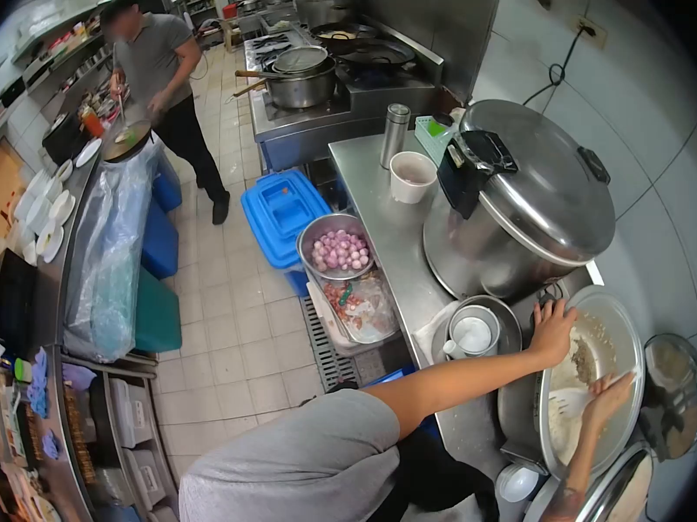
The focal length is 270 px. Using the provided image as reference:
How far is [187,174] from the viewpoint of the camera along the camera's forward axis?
6.523 ft

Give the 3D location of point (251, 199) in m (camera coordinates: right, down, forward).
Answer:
(-0.435, -0.285, 1.143)

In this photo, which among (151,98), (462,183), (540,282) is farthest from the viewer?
(151,98)

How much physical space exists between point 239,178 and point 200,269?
824mm

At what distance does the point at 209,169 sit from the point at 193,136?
0.268 metres

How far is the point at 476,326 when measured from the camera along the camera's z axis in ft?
1.798

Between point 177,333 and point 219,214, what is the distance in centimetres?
88.0

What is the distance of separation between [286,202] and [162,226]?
1092 millimetres

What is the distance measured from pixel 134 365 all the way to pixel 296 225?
51.37 inches

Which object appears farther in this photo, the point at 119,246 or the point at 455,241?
the point at 119,246

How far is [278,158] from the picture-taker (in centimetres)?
119.3

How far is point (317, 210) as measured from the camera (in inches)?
43.75

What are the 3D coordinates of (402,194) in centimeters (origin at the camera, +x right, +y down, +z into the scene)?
(16.1, -19.5, 76.5)

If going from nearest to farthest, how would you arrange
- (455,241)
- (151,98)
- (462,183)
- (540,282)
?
(462,183) → (540,282) → (455,241) → (151,98)

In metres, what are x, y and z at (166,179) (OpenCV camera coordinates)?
(-1.533, -0.718, 1.824)

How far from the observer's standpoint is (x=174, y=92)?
0.923 m

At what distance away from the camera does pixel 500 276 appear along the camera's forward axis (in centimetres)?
51.8

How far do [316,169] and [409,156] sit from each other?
851 millimetres

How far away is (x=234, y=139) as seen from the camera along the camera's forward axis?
7.253 ft

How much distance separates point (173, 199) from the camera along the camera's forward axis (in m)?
1.770

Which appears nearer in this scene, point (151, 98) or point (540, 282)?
point (540, 282)

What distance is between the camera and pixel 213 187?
1.706m
